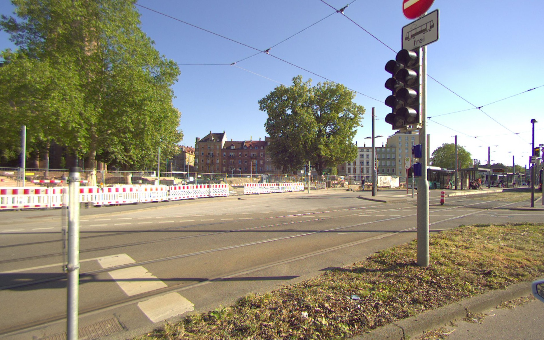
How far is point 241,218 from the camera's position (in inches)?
388

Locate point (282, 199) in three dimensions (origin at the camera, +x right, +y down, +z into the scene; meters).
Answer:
(0.54, 1.80, 18.97)

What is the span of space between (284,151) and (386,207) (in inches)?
1579

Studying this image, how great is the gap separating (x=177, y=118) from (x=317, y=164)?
2906 cm

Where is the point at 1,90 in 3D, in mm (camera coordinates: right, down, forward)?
(-22185, -6349, 22686)

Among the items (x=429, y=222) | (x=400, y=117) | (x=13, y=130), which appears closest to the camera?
(x=400, y=117)

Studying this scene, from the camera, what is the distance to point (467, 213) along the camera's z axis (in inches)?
467

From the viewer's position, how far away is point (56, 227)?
8.04 m

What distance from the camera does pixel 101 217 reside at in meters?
10.4

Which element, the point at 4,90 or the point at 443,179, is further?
the point at 443,179

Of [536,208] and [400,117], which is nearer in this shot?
[400,117]

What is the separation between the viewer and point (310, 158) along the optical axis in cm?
5445

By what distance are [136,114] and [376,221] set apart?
27707 mm

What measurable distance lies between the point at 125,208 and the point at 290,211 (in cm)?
768

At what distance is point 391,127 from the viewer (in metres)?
4.60

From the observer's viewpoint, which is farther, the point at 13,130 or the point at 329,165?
the point at 329,165

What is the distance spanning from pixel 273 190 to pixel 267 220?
22497 mm

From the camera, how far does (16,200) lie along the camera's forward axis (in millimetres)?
17022

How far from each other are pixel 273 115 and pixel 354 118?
55.0 feet

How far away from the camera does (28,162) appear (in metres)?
70.0

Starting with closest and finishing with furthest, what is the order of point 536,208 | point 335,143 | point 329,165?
point 536,208 < point 335,143 < point 329,165

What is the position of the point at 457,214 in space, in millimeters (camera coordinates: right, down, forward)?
(7678, 1699, 11675)

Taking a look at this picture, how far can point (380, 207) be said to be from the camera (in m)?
14.0
